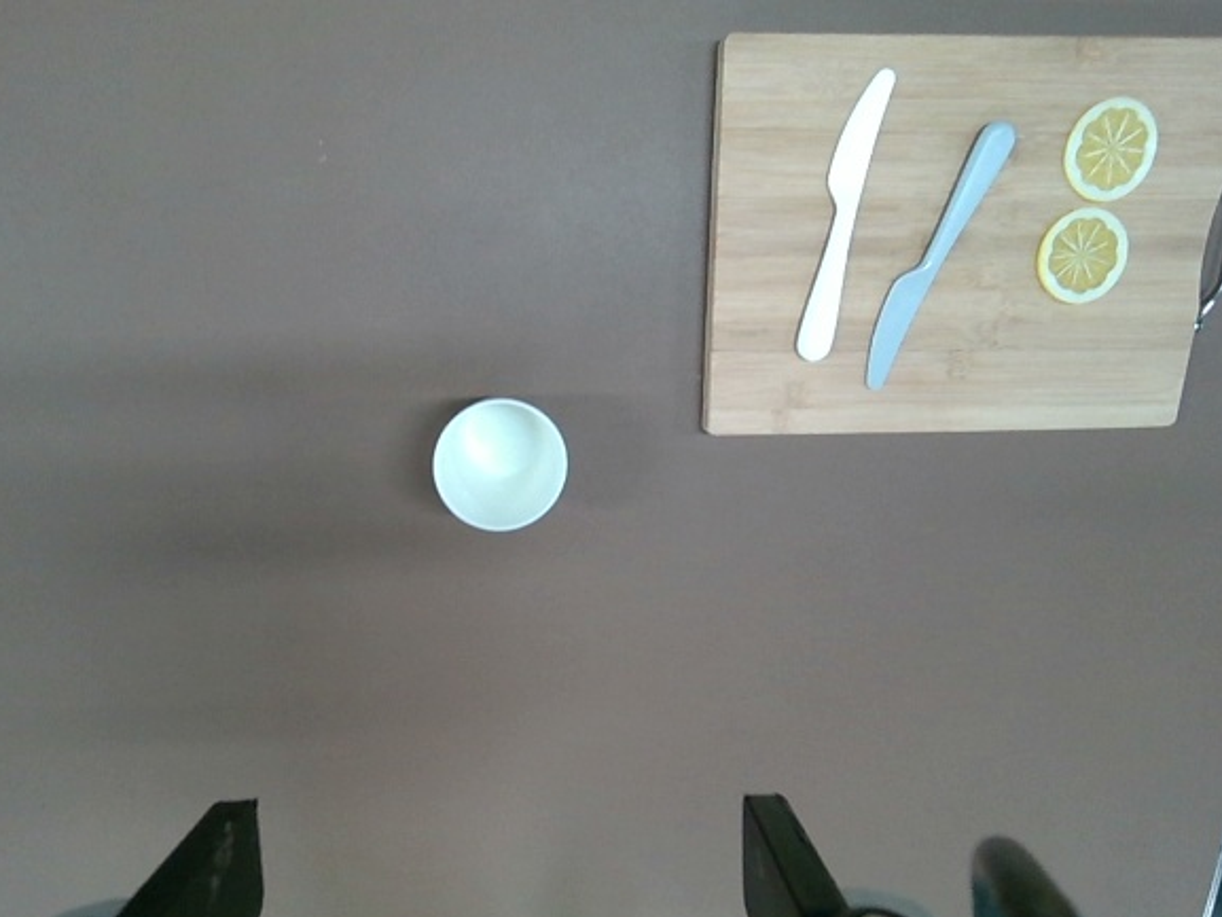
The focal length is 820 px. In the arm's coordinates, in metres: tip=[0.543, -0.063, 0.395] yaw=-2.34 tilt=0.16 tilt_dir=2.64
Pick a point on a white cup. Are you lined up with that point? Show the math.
White cup: at (500, 460)
Spot straight below the gripper: (506, 447)
Error right in the picture ≈ -0.004 m
Error up in the picture ≈ -0.009 m
Picture right, in the arm's axes = (cos(yaw), sin(yaw)) = (cos(-2.34), sin(-2.34)) = (-0.696, -0.718)
Picture up, in the arm's axes = (-sin(yaw), cos(yaw)) = (0.718, -0.696)
Move = error right · picture right + error up · picture up = -0.004 · (-0.696, -0.718) + (-0.009) · (0.718, -0.696) = (-0.004, 0.009) m
Goal = tip + move = (0.543, -0.063) + (-0.004, 0.009) = (0.539, -0.054) m
Length of the move = √((-0.004)² + 0.009²) = 0.010 m
Lined up (within 0.02 m)? 0.010 < 0.02, so yes
